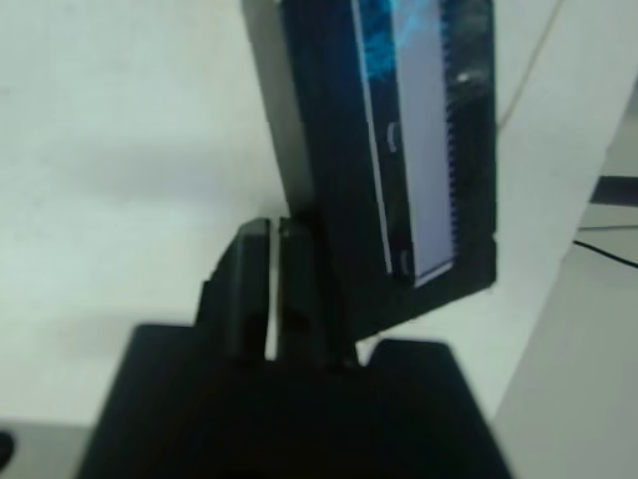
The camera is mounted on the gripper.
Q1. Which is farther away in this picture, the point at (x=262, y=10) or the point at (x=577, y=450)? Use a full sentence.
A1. In this photo, of the point at (x=262, y=10) and the point at (x=577, y=450), the more distant one is the point at (x=577, y=450).

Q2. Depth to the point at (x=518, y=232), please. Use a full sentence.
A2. From where the picture was taken, the point at (x=518, y=232) is about 160 mm away.

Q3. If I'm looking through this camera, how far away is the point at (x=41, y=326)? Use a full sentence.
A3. The distance between the camera and the point at (x=41, y=326) comes out to 94 mm.

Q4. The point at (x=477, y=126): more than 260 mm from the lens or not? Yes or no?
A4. No

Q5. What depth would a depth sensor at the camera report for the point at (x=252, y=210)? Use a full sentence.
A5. The range from the camera to the point at (x=252, y=210) is 110 mm.

